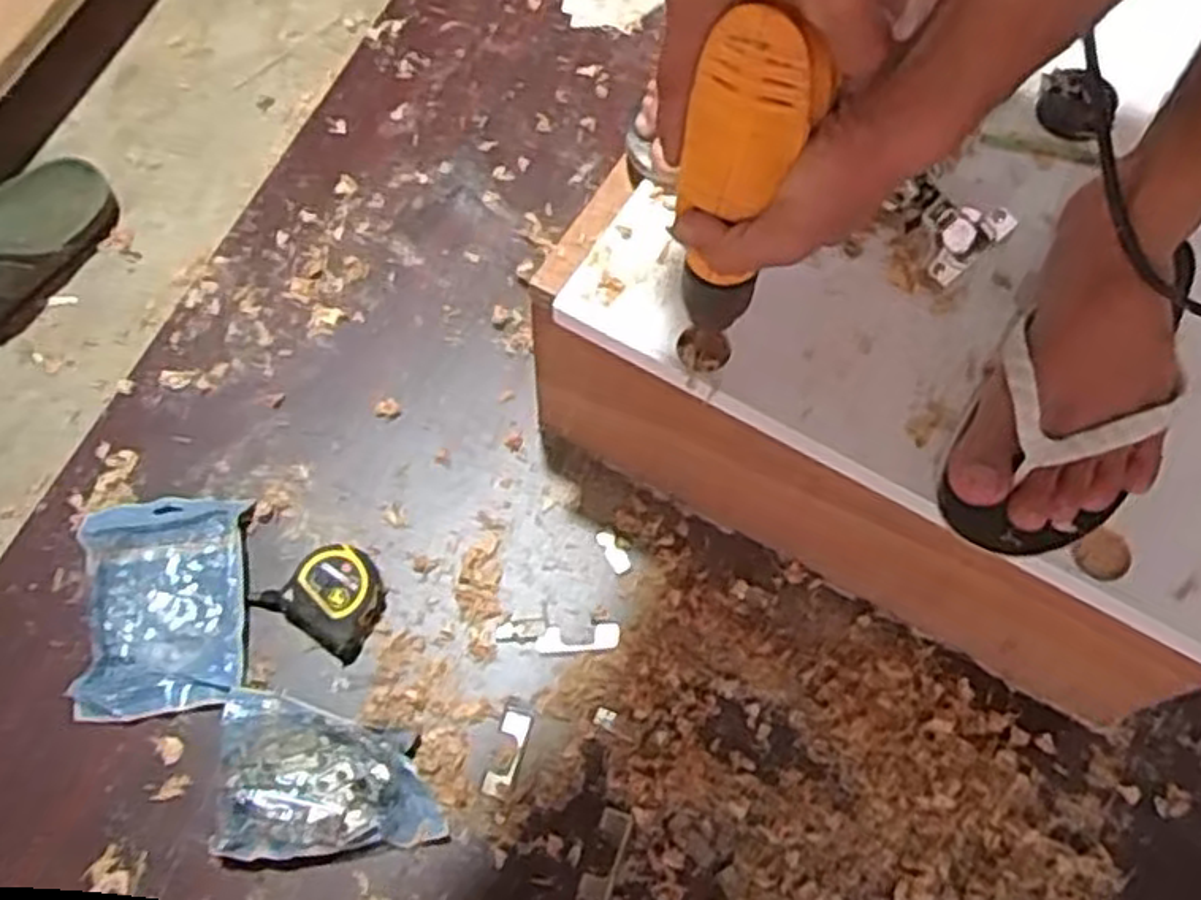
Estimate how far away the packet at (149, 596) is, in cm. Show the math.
Opposite edges: (159, 498), (159, 716)
True size ≈ 17.0 cm
Apparent size = 716 - 498 = 218 px
Focal length ≈ 970 px
Depth = focal length * true size / apparent size = 970 * 17.0 / 218 = 75.6 cm
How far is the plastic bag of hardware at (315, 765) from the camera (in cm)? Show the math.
Opposite edges: (214, 824), (449, 824)
True size ≈ 17.1 cm
Apparent size = 449 - 214 = 235 px
Depth = focal length * true size / apparent size = 970 * 17.1 / 235 = 70.6 cm
